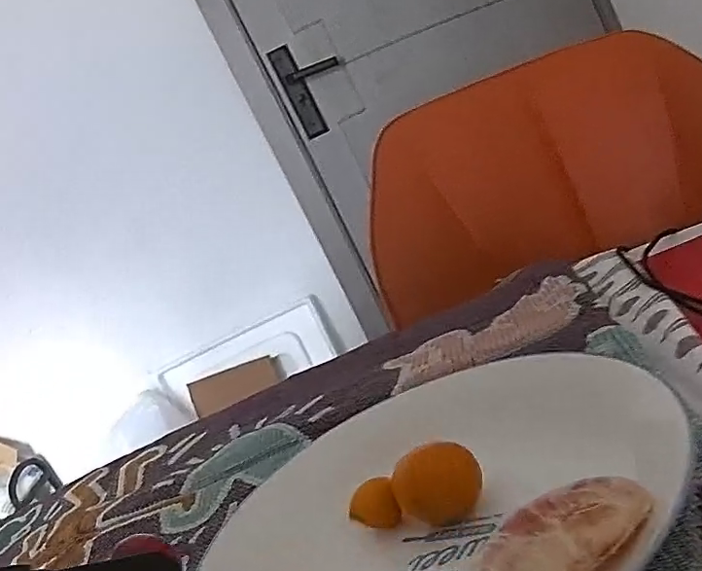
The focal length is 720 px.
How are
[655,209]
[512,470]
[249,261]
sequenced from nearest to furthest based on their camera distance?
[512,470] → [655,209] → [249,261]

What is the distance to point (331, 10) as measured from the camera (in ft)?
5.408

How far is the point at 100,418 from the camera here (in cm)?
192.8

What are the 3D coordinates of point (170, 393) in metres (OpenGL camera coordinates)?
(-0.478, -0.274, -1.867)

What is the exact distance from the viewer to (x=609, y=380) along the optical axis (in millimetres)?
287

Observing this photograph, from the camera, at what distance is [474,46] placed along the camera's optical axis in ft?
5.439

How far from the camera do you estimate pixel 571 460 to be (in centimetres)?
28.2

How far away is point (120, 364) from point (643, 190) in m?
1.501

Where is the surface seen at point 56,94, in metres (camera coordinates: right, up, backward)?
(-0.744, 0.512, -1.716)

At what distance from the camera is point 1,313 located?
73.43 inches

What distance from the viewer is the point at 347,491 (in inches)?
13.03

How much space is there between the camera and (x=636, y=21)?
4.935 feet

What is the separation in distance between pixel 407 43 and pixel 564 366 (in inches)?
58.36

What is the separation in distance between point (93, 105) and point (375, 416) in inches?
63.29

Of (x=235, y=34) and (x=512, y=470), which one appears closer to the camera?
(x=512, y=470)

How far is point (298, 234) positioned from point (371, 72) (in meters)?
0.434

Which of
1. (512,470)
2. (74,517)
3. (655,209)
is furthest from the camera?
(655,209)

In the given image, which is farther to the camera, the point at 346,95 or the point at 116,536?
the point at 346,95

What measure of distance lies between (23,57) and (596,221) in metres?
1.532

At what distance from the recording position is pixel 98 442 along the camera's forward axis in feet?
6.375

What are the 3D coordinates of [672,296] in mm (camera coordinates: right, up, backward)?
(184, -1, -391)

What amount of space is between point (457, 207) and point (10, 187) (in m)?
1.431
